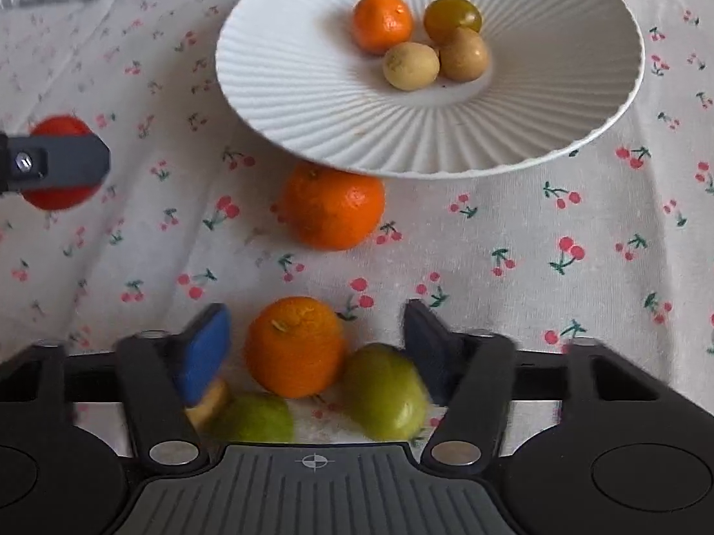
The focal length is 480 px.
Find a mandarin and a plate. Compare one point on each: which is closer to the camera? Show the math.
Mandarin: pixel (294, 347), depth ≈ 15.3 cm
Plate: pixel (315, 111), depth ≈ 21.6 cm
Compare the depths: 15.3 < 21.6
Closer to the camera: mandarin
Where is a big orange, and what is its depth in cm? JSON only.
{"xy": [334, 207], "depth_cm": 18.3}
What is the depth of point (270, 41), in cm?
25.0
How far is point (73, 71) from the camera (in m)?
0.339
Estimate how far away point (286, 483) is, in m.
0.052
